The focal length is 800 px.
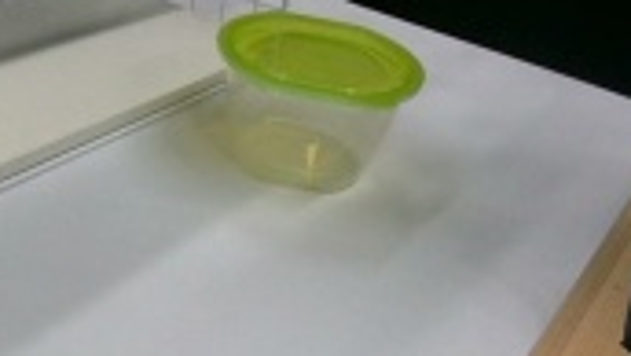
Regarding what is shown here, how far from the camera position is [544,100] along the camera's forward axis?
1.918ft

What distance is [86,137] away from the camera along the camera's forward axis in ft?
1.289

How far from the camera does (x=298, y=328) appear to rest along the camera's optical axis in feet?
1.048

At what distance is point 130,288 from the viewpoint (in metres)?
0.316

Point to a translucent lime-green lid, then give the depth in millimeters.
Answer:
[321,56], 433 millimeters

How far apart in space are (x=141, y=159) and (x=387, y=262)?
0.132 m

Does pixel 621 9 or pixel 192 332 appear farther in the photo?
pixel 621 9

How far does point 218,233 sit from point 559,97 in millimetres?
324

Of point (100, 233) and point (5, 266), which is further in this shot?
point (100, 233)

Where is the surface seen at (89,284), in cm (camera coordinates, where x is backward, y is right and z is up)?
(-31.1, -9.1, -4.3)

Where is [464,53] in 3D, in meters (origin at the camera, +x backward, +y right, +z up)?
(-0.636, 0.109, 0.095)

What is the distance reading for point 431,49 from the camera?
0.628 m

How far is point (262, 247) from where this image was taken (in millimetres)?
360

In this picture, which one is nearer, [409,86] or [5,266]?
[5,266]

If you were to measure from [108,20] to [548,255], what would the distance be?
0.303 m

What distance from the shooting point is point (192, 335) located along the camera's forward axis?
0.989 ft

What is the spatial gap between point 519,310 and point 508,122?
199 mm

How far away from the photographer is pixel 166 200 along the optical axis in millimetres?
375
